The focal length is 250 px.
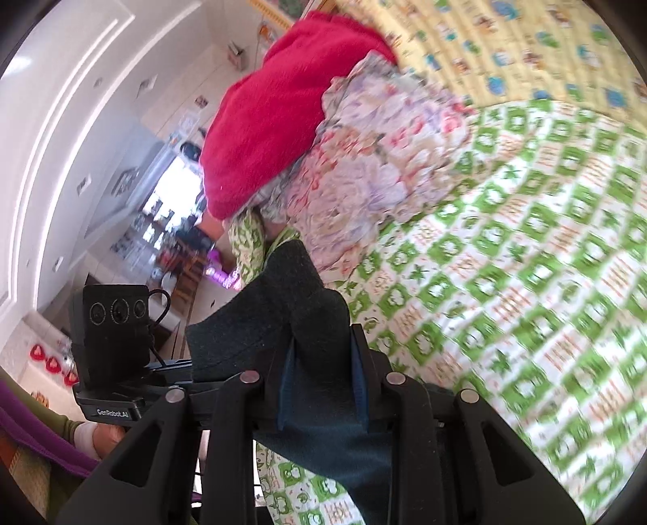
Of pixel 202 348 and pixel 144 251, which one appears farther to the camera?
pixel 144 251

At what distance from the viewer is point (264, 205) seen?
22.01 inches

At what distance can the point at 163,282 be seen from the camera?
12.693 ft

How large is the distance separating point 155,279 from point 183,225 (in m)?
1.181

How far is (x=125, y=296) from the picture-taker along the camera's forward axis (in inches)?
6.21

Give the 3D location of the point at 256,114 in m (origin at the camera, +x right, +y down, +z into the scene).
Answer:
(-0.123, -0.290, 0.402)

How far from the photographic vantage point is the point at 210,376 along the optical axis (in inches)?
5.51

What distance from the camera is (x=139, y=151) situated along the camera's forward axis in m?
2.768

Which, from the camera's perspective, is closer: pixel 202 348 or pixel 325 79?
pixel 202 348

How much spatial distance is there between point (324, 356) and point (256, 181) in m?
0.415

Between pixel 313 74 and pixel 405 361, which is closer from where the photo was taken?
pixel 405 361

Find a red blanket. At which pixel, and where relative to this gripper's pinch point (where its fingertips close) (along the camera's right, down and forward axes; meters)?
(275, 108), offset (-0.087, -0.329, 0.261)

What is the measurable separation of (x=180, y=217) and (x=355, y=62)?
15.284 feet

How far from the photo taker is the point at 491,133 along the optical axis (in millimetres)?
262

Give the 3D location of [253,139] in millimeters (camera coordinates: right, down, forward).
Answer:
(-127, -239, 412)

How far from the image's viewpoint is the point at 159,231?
408.4cm

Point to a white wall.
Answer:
[81, 81]

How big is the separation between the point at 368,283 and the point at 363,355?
0.917ft

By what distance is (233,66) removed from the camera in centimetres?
194.6
